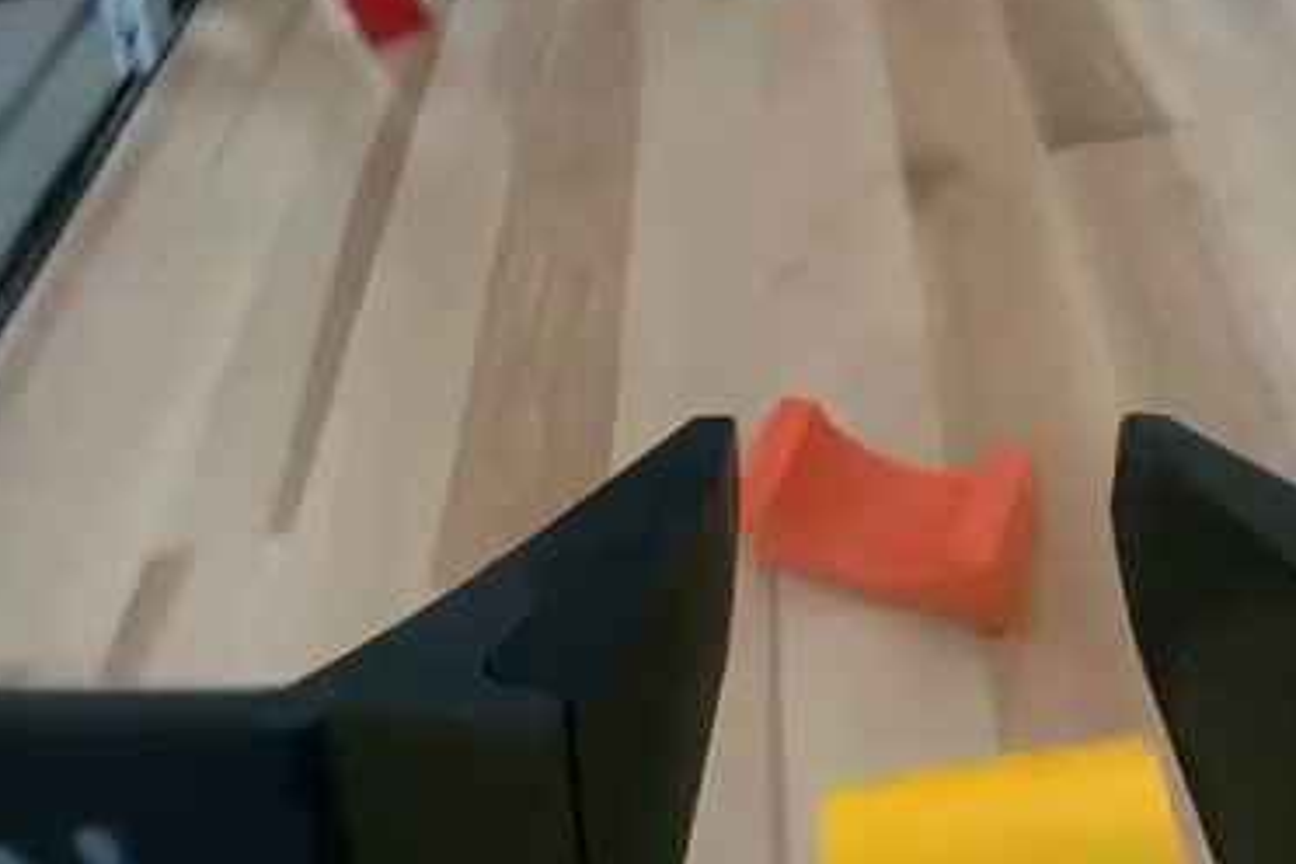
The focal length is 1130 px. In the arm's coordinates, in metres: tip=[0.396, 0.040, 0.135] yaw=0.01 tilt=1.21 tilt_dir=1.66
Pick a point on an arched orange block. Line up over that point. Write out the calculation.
Arched orange block: pixel (893, 510)
Going straight down, the gripper lands: below the image
Error right in the image: about -0.020 m
Error up in the image: about 0.081 m
Image right, in the arm's axes = (cos(yaw), sin(yaw)) = (cos(0.01), sin(0.01)) = (1.000, 0.010)
Image up, in the arm's axes = (-sin(yaw), cos(yaw)) = (-0.010, 1.000)
Move = error right * image right + error up * image up = -0.020 * (1.000, 0.010) + 0.081 * (-0.010, 1.000) = (-0.021, 0.081) m
Target = tip + move = (0.396, 0.040) + (-0.021, 0.081) = (0.375, 0.121) m
Length of the move = sqrt((-0.021)^2 + 0.081^2) = 0.084 m
Already lined up (within 0.02 m)? 0.084 >= 0.02, so no
